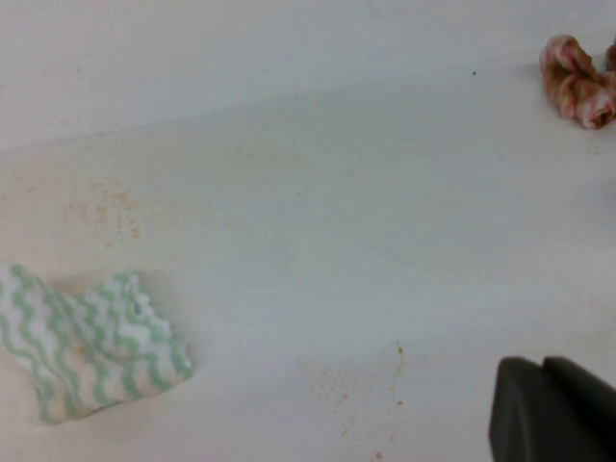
If I'm looking through this camera, how far away is the surface at (x=519, y=35)?
Looks like 57.9 cm.
Figure out the depth difference between the surface at (x=544, y=172) and the closer surface at (x=114, y=295)
Approximately 6.3 cm.
Who's closer to the camera, the surface at (x=568, y=190) or the surface at (x=123, y=19)?
The surface at (x=568, y=190) is nearer.
If you stretched a string from the surface at (x=519, y=35) straight to the surface at (x=90, y=284), how long would it be?
The distance is about 46.5 cm.
How distant is the surface at (x=568, y=190) from the surface at (x=123, y=19)?
roughly 38.4 cm
Where along the depth axis is the surface at (x=233, y=81), counting from the camera?
55.6 cm from the camera.
How far does the camera sit from the surface at (x=90, y=284)?
The surface at (x=90, y=284) sits about 38.8 cm away.
